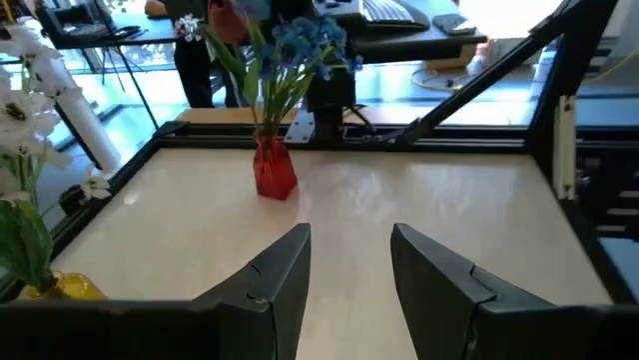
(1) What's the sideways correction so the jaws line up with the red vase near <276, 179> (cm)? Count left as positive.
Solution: +8.3
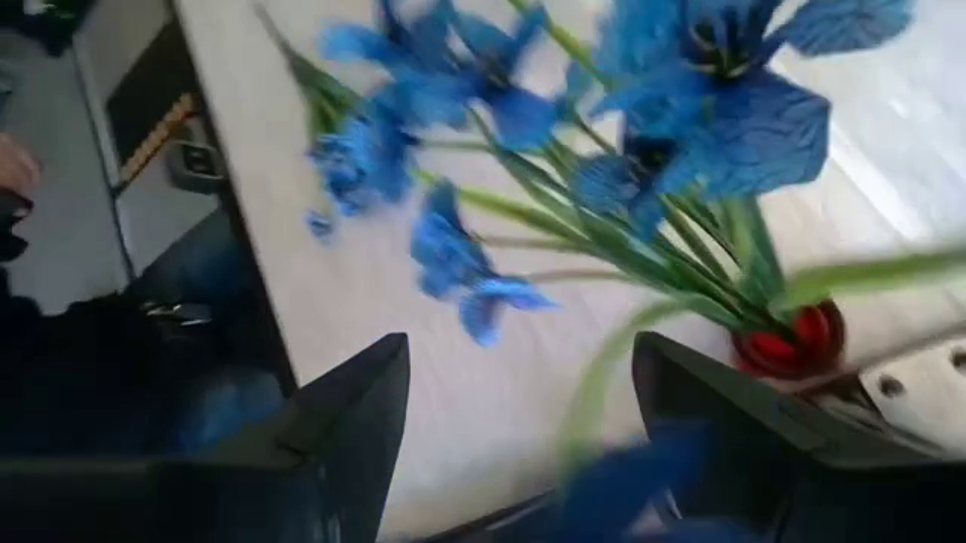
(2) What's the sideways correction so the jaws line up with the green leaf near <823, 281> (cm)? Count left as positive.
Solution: -18.4
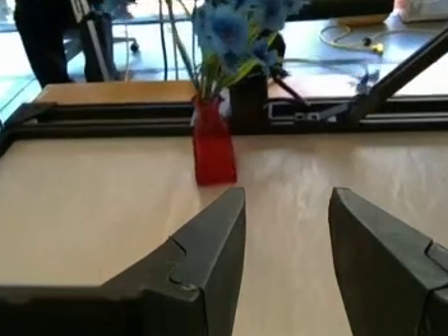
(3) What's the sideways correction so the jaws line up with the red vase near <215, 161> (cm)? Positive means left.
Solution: +5.6
